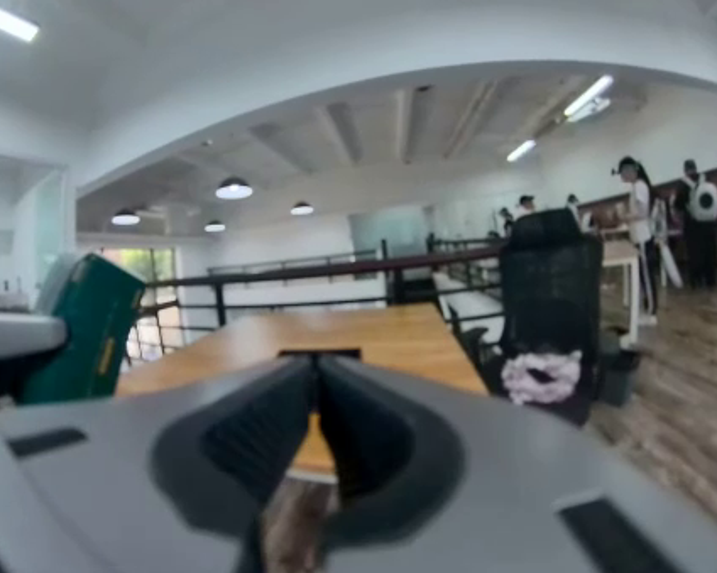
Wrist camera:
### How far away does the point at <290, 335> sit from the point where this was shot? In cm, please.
102.2 cm.

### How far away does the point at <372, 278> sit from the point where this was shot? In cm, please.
627.6 cm.

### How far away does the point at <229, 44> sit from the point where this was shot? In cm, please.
131.9 cm.

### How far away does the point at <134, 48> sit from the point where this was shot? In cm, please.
137.7 cm.

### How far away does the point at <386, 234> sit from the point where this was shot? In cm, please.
672.2 cm.

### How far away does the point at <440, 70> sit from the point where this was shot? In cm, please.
125.0 cm.

